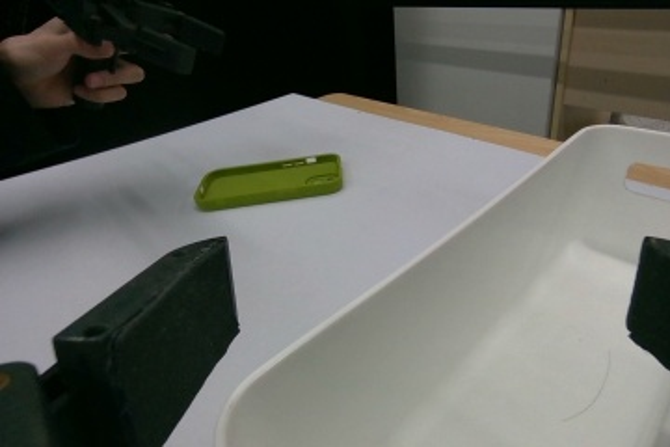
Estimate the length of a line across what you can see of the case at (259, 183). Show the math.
Physical size ≈ 15.2 cm
Opposite edges: (197, 192), (340, 172)
Size in the image = sqrt((340 - 197)^2 + (192 - 172)^2) = 144 px
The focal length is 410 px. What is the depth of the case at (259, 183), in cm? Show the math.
Depth = focal length * physical size / size in the image = 410 * 15.2 / 144 = 43.3 cm
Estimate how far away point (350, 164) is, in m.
0.470
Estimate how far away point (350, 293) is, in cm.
28.6
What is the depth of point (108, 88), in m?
0.386
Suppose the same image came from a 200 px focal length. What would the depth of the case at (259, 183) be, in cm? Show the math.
Depth = focal length * physical size / size in the image = 200 * 15.2 / 144 = 21.1 cm
